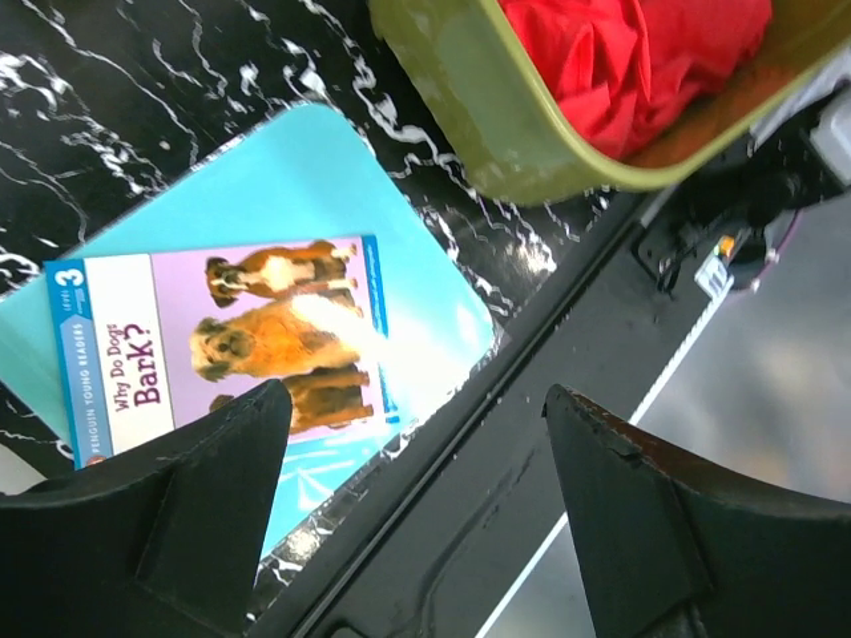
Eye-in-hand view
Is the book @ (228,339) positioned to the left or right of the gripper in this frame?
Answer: Left
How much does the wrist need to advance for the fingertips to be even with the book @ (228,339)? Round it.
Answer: 15 cm
